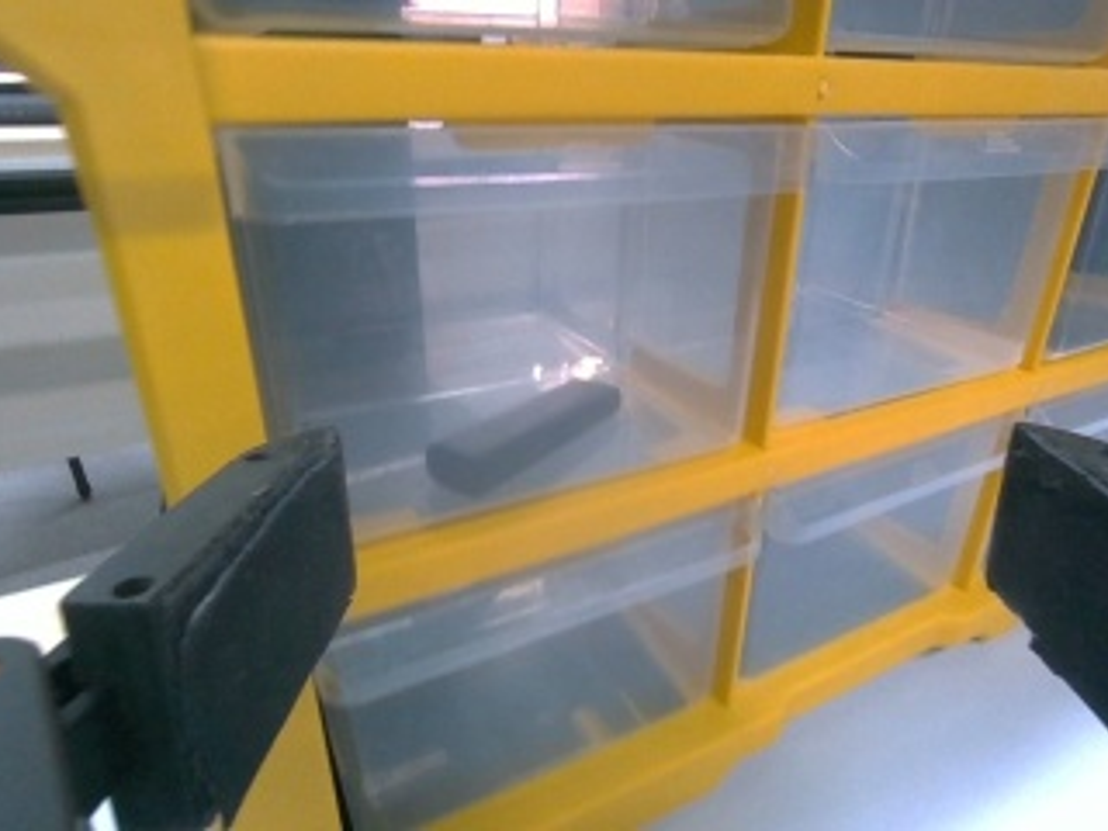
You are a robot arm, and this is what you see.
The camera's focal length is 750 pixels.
Guess the length of the small black bar.
4.6 cm.

Give me the depth of the small black bar.
16.4 cm.

